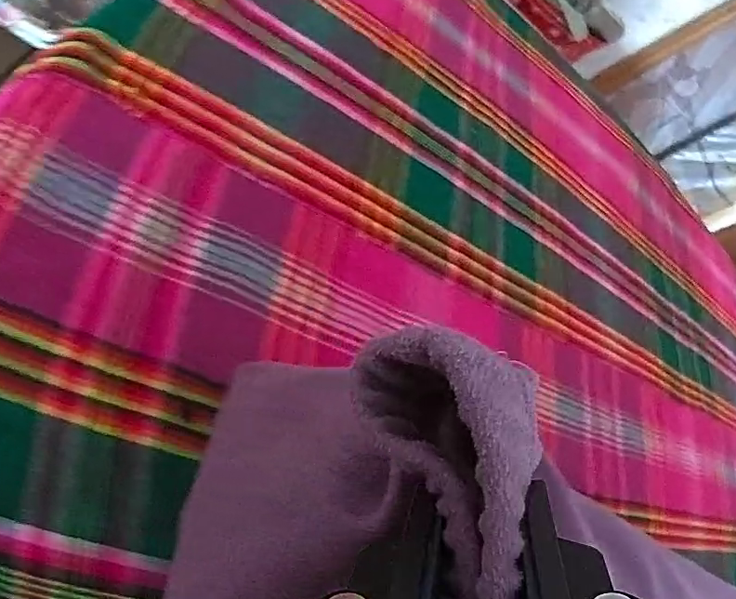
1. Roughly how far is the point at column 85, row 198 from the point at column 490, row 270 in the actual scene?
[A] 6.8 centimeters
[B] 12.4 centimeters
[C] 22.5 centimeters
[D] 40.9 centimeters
[C]
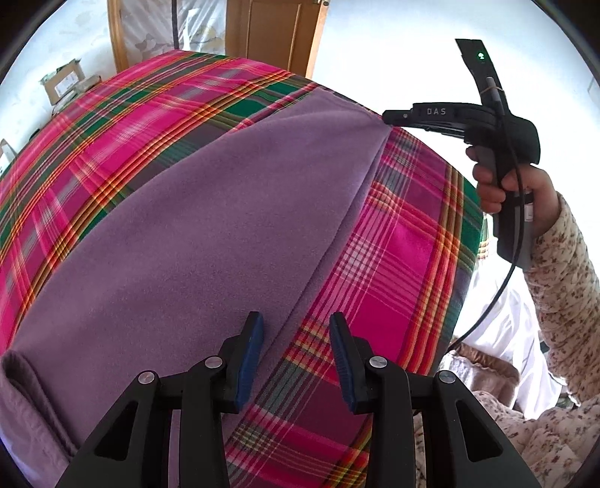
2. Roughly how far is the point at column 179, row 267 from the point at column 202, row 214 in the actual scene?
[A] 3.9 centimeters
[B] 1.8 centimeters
[A]
